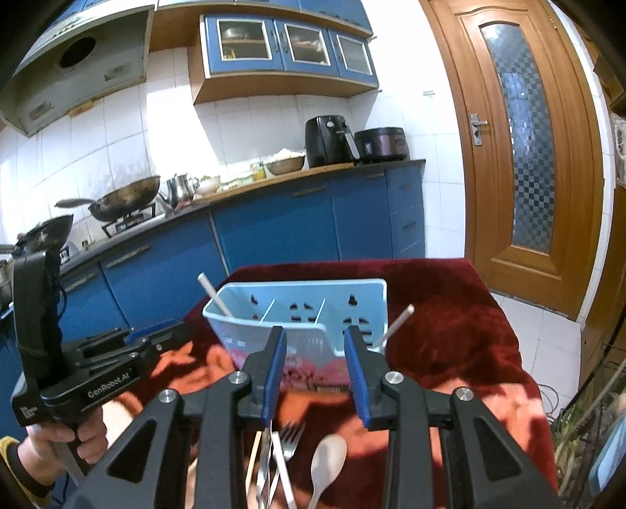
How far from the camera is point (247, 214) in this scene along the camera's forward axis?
0.738 m

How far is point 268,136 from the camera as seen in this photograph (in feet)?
3.896

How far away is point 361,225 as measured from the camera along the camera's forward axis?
3.495 feet

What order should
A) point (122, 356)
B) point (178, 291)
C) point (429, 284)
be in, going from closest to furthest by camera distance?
point (122, 356) → point (429, 284) → point (178, 291)

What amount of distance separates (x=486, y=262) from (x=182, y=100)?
1919 millimetres

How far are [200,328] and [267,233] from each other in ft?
1.526

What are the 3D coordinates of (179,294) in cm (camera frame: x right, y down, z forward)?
(-41.5, 7.0, 66.0)

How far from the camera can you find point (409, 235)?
1.345 meters

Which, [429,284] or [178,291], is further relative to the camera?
[178,291]

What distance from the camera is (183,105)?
2.826 ft

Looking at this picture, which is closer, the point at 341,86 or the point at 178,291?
the point at 178,291

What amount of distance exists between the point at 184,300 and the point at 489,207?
149.9 cm

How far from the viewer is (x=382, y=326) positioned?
9.12 inches

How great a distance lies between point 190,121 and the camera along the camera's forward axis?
2.998 feet

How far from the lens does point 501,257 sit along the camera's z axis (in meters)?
1.078

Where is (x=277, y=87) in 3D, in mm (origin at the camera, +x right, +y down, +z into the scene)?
(-196, -996, 1010)

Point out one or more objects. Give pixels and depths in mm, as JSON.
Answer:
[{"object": "spoon", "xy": [327, 458], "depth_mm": 164}, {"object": "light blue utensil holder", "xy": [301, 324], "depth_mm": 199}, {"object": "table", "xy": [469, 313], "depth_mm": 286}, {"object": "fork handle", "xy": [213, 295], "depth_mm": 262}]

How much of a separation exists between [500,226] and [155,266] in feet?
5.192
